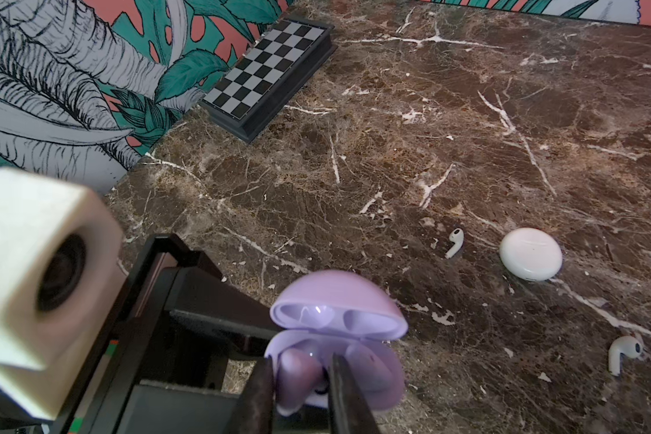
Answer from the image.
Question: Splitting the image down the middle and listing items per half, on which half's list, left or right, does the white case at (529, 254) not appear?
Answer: Left.

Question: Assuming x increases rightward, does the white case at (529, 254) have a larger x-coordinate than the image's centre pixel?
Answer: Yes.

